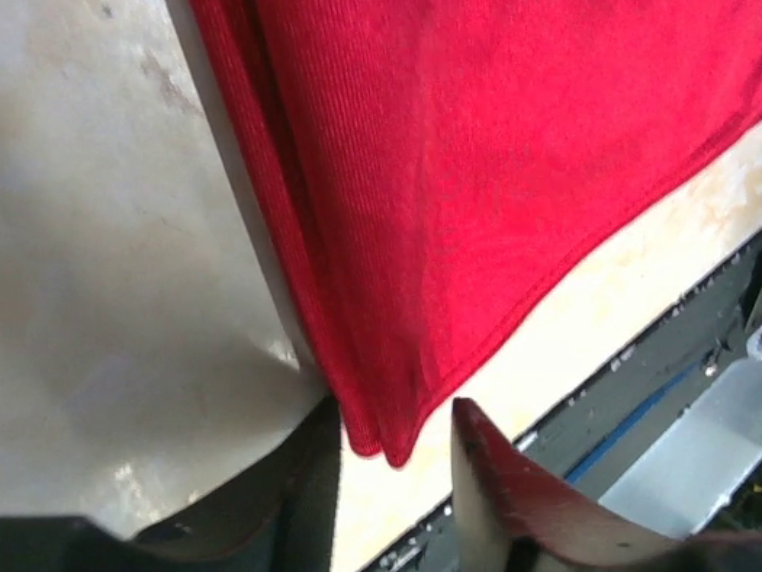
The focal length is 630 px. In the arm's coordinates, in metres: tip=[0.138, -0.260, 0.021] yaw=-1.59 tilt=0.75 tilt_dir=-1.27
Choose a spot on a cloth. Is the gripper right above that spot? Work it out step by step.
Cloth: at (472, 118)
Spot straight below the gripper: (394, 414)
Gap right in the picture ≈ 0.029 m
Gap up in the picture ≈ 0.062 m
Picture right, in the arm's axes = (cos(yaw), sin(yaw)) = (cos(-1.59), sin(-1.59)) = (-0.019, -1.000)
Picture up, in the arm's axes = (-sin(yaw), cos(yaw)) = (1.000, -0.019)
Move = gap right · picture right + gap up · picture up = 0.029 · (-0.019, -1.000) + 0.062 · (1.000, -0.019) = (0.061, -0.030) m
New position = tip + move = (0.138, -0.260) + (0.061, -0.030) = (0.199, -0.290) m
Length of the move = √(0.061² + (-0.030)²) = 0.068 m
Lined up (within 0.02 m)? 0.068 ≥ 0.02, so no
